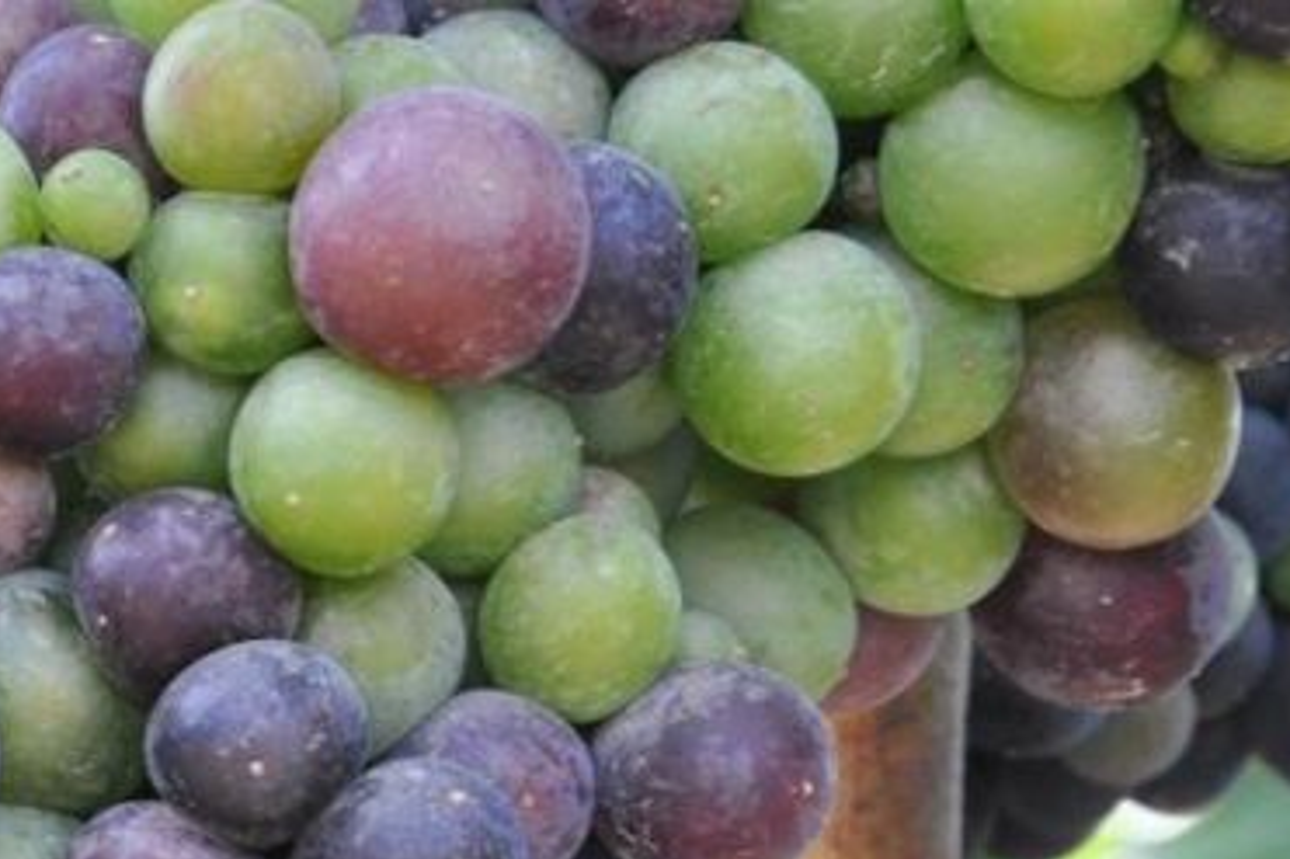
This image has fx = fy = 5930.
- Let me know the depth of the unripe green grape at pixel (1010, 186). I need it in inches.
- Approx. 11.8 inches
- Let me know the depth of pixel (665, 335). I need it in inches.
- Approx. 11.6 inches
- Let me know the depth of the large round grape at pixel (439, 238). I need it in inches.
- Approx. 11.1 inches
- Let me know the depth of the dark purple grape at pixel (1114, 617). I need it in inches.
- Approx. 12.5 inches
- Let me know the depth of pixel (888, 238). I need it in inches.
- Approx. 12.1 inches
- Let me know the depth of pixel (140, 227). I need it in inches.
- Approx. 11.5 inches
